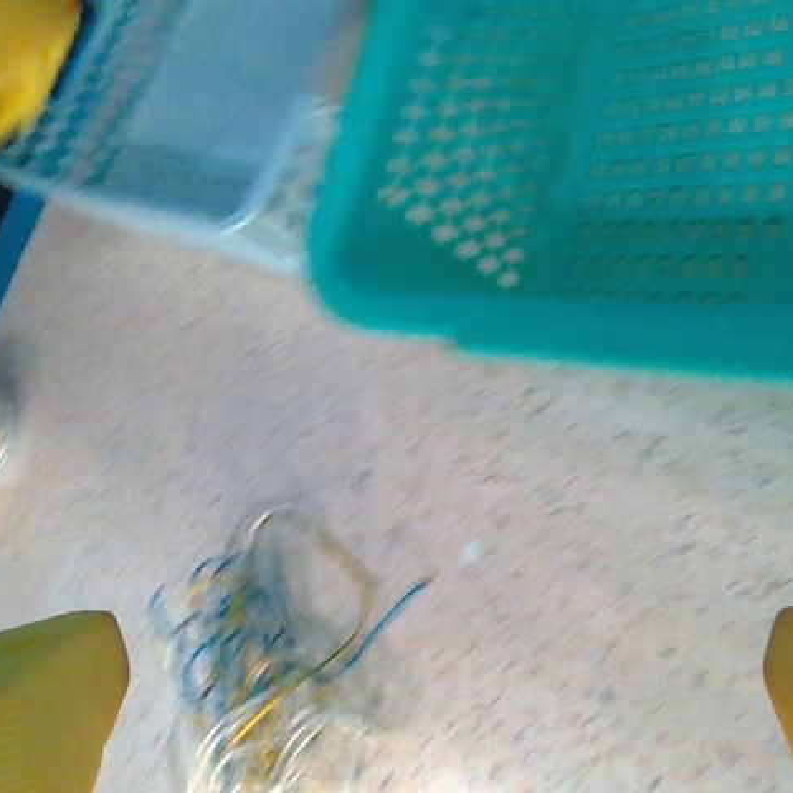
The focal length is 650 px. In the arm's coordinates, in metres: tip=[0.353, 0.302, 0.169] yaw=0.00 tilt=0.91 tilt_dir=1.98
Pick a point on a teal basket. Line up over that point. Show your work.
Teal basket: pixel (698, 185)
Where the gripper would land: (651, 640)
Error right in the picture ≈ 0.041 m
Error up in the picture ≈ 0.167 m
Picture right, in the arm's axes = (cos(yaw), sin(yaw)) = (cos(0.00), sin(0.00)) = (1.000, 0.000)
Picture up, in the arm's axes = (-sin(yaw), cos(yaw)) = (0.000, 1.000)
Move = error right · picture right + error up · picture up = 0.041 · (1.000, 0.000) + 0.167 · (0.000, 1.000) = (0.041, 0.167) m
Target = tip + move = (0.353, 0.302) + (0.041, 0.167) = (0.394, 0.469) m
Length of the move = √(0.041² + 0.167²) = 0.172 m
Lined up before the move (within 0.02 m)? 0.172 ≥ 0.02, so no
